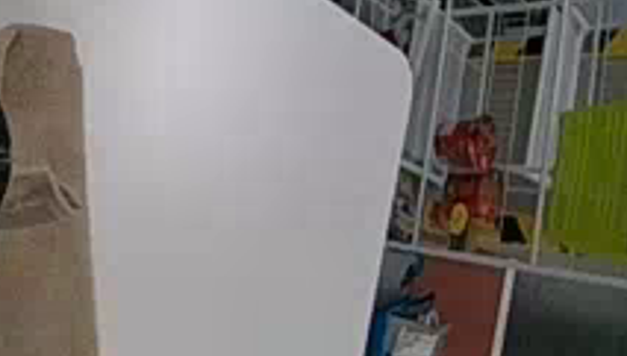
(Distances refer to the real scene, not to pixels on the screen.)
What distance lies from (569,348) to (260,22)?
380.1 cm

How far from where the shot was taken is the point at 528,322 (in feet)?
10.868

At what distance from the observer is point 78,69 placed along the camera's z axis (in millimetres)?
350

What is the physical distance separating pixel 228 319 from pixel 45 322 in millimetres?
156

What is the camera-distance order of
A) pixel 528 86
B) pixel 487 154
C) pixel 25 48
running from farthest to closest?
pixel 528 86
pixel 487 154
pixel 25 48

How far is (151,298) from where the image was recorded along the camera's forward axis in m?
0.425

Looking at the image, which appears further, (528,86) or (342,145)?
(528,86)

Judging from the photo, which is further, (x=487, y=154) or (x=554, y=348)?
(x=554, y=348)

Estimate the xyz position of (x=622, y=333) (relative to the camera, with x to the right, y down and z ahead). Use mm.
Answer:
(2061, 1051, 4662)

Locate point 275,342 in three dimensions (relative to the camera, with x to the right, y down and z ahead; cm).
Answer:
(-3.3, 13.5, 52.8)

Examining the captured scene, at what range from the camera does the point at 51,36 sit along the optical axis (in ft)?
1.091

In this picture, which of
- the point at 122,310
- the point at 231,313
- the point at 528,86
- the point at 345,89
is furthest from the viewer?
the point at 528,86

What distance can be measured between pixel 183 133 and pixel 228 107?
4.6 cm

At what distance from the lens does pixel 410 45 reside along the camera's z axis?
1.968 m

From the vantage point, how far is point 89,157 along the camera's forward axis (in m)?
0.378

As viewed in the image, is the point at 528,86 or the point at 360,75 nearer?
the point at 360,75

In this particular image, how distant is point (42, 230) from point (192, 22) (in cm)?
17.8

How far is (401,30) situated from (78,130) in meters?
1.634

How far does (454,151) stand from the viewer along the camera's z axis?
1.563m

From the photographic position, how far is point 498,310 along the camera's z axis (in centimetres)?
300.0

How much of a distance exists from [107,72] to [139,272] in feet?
0.439

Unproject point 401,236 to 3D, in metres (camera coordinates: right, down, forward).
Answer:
(0.219, 0.150, 1.696)

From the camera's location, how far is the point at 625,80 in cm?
204.0
